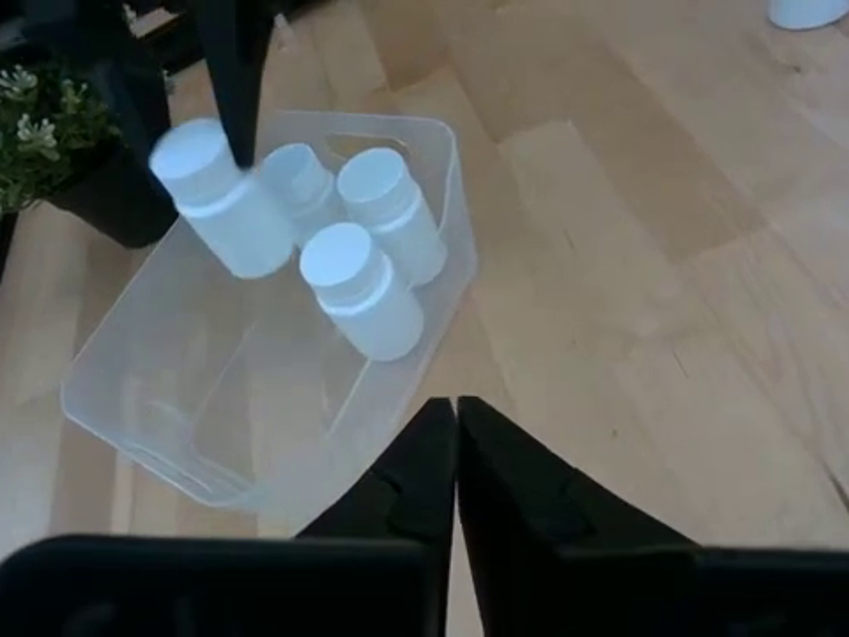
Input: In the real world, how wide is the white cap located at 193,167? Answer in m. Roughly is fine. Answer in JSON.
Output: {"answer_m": 0.03}
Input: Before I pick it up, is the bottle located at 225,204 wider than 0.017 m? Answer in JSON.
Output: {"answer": true}
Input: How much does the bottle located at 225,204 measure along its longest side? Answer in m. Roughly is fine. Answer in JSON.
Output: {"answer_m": 0.08}
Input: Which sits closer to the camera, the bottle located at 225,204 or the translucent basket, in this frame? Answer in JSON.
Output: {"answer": "bottle"}
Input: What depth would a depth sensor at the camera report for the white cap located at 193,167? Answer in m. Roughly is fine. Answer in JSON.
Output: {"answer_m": 0.23}
